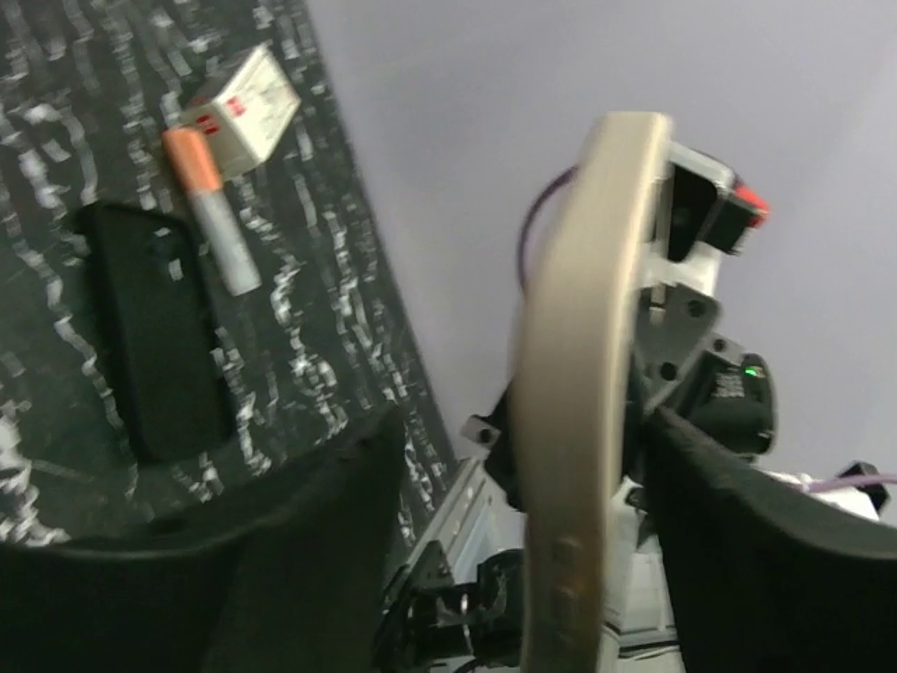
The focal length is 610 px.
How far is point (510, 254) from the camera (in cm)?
74.3
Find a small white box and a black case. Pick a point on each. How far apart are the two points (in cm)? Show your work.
Small white box: at (243, 105), depth ~ 44.7 cm
Black case: at (156, 325), depth ~ 35.6 cm
Difference in the image plane ~ 16.6 cm
Depth difference = 44.7 - 35.6 = 9.1 cm
Distance = sqrt(difference in the image plane**2 + depth difference**2) = sqrt(16.6**2 + 9.1**2) = 18.9 cm
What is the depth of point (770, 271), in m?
0.70
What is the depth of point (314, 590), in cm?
8.9
